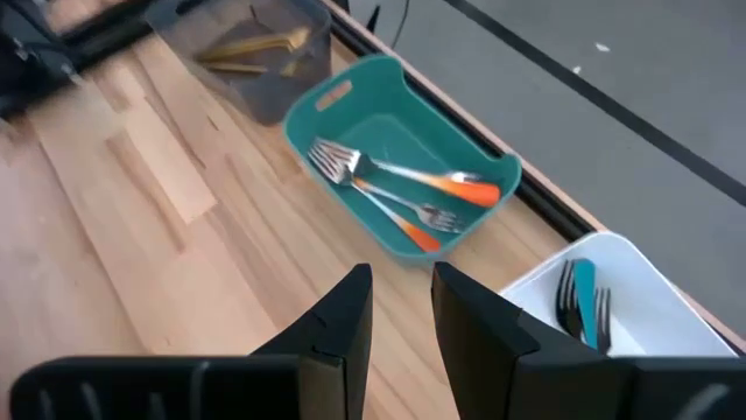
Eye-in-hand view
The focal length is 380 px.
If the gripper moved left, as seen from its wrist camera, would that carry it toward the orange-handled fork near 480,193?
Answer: no
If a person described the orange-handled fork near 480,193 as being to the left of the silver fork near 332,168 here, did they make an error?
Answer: yes
